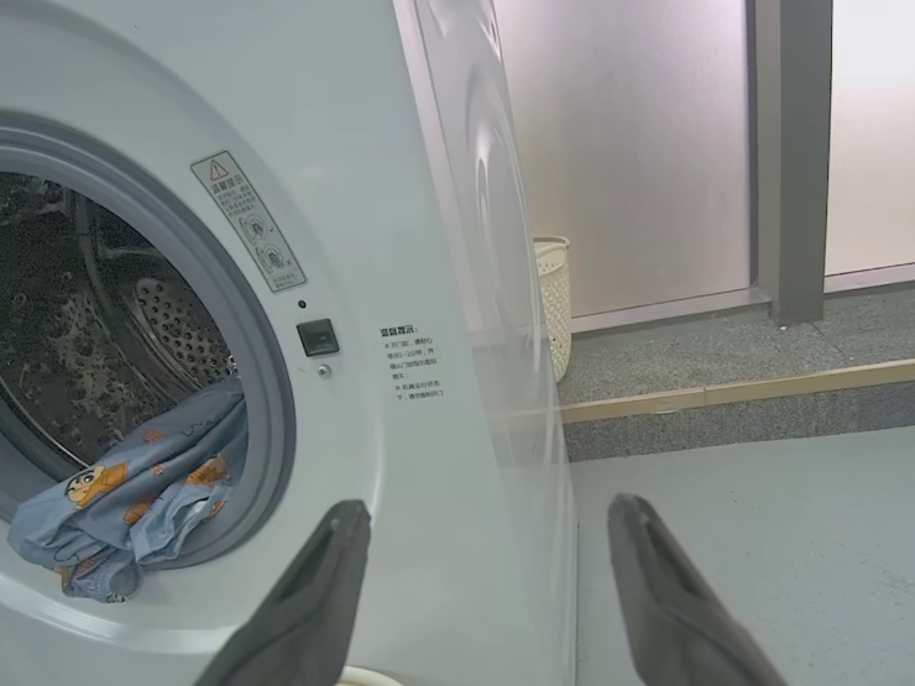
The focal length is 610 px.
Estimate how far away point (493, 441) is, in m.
0.405
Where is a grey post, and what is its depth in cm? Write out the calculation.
Position in the image: (790, 148)
Opposite edges: (749, 156), (829, 156)
Size in pixels = 829 - 749 = 80 px
Actual size: about 14.0 cm
Depth = focal length * actual size / size in pixels = 610 * 14.0 / 80 = 106.8 cm
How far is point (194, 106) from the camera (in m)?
0.328
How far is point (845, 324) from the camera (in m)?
1.145
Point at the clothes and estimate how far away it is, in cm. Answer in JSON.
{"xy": [132, 506], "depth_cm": 49.1}
